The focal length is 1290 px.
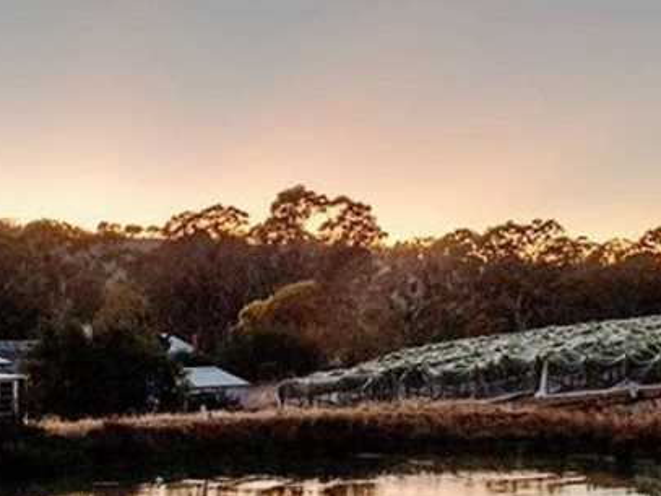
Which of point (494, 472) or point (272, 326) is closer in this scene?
point (494, 472)

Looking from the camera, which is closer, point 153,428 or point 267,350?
point 153,428

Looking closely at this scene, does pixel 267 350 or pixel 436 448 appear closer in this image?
pixel 436 448

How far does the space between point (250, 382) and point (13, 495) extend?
100 ft

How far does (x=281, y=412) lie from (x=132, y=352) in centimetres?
718

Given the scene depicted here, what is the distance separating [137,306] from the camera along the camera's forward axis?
5181 cm

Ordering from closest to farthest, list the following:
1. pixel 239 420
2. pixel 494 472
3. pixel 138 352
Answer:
pixel 494 472, pixel 239 420, pixel 138 352

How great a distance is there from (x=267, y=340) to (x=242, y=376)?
6.63 ft

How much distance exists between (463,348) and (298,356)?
1093 cm

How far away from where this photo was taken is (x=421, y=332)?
246 feet

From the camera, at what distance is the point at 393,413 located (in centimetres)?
3554

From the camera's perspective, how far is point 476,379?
4383 centimetres

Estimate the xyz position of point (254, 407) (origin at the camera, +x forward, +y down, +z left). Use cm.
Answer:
(4674, 578, 277)

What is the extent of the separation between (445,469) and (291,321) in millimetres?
35260

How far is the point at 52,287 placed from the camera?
3103 inches

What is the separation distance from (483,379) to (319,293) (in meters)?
28.2

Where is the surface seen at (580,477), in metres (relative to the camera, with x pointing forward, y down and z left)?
(26.91, 4.79, -5.22)

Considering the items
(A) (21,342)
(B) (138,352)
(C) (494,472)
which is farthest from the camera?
(A) (21,342)

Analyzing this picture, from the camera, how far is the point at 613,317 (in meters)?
74.7

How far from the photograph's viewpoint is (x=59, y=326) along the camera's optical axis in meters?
41.1

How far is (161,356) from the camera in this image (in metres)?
42.2

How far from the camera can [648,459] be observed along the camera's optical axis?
2892 cm

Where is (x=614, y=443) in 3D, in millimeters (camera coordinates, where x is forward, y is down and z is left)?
(30105, 4557, -6640)
